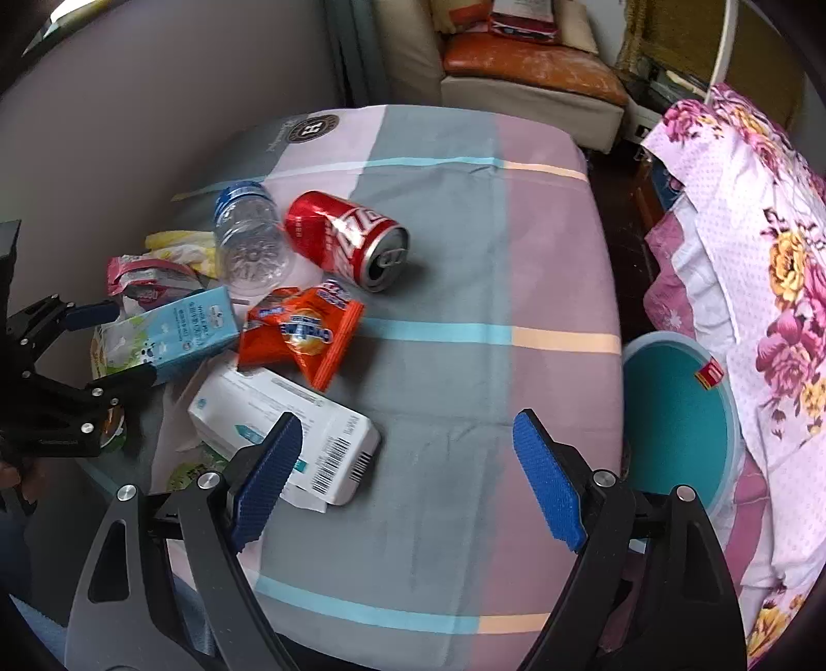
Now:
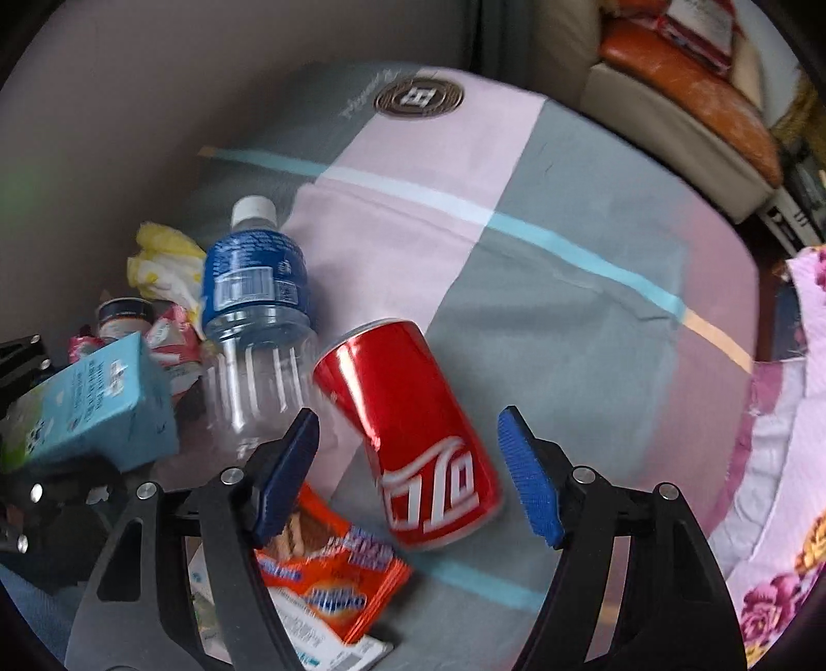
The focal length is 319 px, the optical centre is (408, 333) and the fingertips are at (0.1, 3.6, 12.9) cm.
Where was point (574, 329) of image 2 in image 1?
[426, 187]
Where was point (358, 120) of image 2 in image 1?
[278, 150]
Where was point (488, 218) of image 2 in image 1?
[364, 164]
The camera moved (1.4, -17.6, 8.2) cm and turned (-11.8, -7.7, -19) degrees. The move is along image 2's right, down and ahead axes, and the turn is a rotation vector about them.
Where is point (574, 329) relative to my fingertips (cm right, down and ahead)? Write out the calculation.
Same point in image 1: (426, 187)
Lens distortion: too large to triangulate
Depth ~ 16.5 cm
Right of the camera ~ 9.5 cm
Down from the camera ~ -0.3 cm
Offset = (right, down, depth) - fingertips = (9.5, -0.3, 16.5) - (0.1, 3.6, 12.9) = (9.4, -3.9, 3.6) cm
If I closed now, would that point be between the fingertips? no
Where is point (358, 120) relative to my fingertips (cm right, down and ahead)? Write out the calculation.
Same point in image 1: (278, 150)
Lens distortion: too large to triangulate
Depth ~ 23.3 cm
Right of the camera ~ -4.5 cm
Down from the camera ~ -18.9 cm
Offset = (right, down, depth) - fingertips = (-4.5, -18.9, 23.3) - (0.1, 3.6, 12.9) = (-4.6, -22.5, 10.4) cm
If I closed now, would that point be between the fingertips? no
